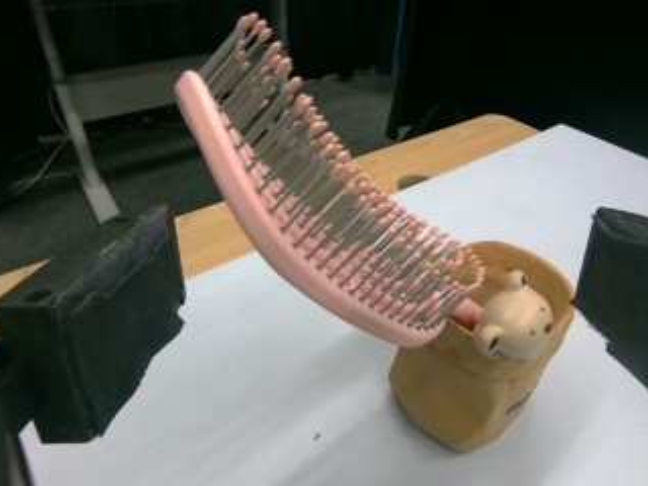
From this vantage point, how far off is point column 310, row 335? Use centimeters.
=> 28 cm
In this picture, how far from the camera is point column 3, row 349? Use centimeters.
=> 7 cm
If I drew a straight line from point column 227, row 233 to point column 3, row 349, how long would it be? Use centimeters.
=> 32 cm
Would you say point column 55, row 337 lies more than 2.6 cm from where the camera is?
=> yes
